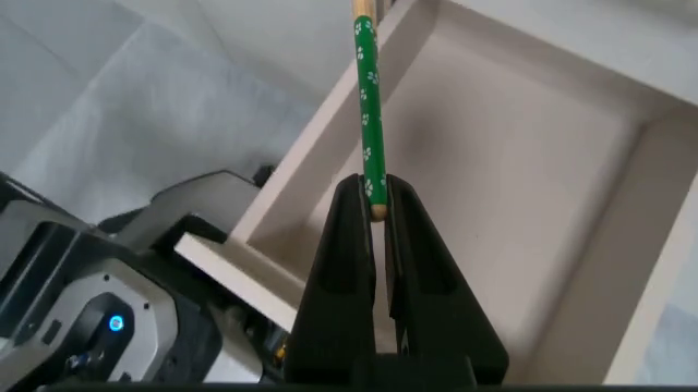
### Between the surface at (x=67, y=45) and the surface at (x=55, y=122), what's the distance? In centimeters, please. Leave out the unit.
23.6

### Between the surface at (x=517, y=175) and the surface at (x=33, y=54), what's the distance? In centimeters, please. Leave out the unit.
114.1

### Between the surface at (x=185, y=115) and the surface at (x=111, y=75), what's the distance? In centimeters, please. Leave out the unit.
29.0

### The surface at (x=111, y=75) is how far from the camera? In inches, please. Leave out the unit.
41.3

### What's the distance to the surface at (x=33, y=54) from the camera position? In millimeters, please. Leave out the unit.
879

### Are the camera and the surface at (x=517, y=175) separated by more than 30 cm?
yes

